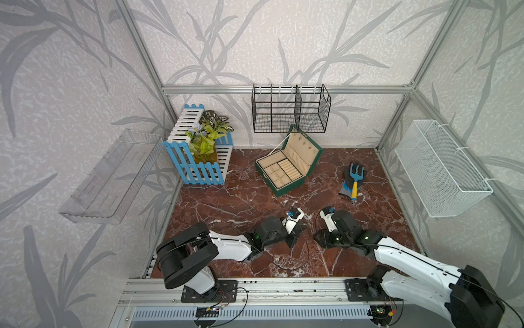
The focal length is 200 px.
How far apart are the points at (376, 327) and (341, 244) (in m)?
0.299
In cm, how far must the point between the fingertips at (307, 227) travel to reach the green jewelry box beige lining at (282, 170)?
34.7
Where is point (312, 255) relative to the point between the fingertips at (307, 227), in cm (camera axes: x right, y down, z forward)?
2.8, 13.2, 4.0
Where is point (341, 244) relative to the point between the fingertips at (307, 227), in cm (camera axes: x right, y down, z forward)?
10.4, 2.9, -9.9
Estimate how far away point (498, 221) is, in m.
0.615
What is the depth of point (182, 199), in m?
1.007
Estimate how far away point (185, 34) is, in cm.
80.0
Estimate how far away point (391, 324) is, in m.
0.692
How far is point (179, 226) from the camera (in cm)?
91.9
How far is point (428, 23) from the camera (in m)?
0.777
